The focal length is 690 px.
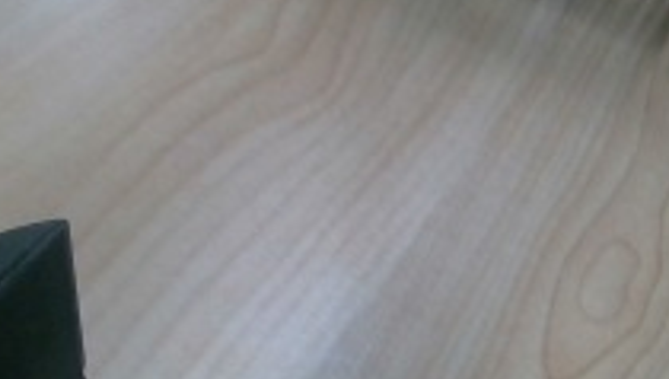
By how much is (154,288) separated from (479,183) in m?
0.091

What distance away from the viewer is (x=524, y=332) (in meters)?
0.167

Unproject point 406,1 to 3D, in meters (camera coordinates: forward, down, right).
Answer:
(0.227, -0.061, 0.023)

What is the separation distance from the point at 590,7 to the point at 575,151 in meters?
0.059

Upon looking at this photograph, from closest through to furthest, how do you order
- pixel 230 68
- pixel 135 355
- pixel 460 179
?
pixel 135 355 < pixel 460 179 < pixel 230 68

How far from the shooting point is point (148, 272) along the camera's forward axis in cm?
17.4

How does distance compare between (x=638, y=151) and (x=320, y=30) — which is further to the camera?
(x=320, y=30)

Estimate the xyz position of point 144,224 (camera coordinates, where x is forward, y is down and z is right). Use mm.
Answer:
(182, 9, -50)

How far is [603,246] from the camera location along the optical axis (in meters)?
0.180

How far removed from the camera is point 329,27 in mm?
221

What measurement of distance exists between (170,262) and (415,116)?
8.1 cm

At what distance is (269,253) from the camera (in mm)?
178

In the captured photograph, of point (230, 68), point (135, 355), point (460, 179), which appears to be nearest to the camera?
point (135, 355)

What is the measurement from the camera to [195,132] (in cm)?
19.8

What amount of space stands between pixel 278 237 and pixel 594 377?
0.275 ft

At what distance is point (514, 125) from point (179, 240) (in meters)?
0.100

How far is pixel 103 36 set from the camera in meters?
0.217

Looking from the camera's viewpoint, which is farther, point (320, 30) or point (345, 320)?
point (320, 30)

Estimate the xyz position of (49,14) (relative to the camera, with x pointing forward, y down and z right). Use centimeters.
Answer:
(22.2, -5.7, -9.2)

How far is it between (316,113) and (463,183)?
0.154 ft

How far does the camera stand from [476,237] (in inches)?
7.14

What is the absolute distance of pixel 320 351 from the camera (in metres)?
0.164
